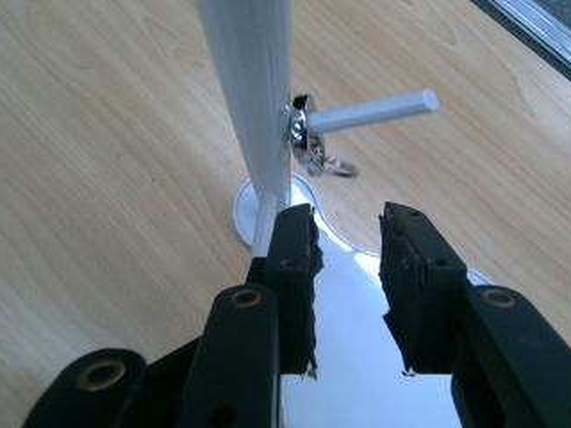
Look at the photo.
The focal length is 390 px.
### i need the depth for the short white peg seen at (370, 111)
121 millimetres

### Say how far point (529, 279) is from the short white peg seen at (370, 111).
210 millimetres

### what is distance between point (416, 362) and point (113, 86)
300 millimetres

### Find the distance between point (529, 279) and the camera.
255 millimetres

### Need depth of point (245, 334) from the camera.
62 millimetres

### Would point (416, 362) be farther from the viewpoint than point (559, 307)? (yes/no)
no

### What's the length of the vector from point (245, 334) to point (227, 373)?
8 millimetres

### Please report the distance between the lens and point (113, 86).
301 millimetres

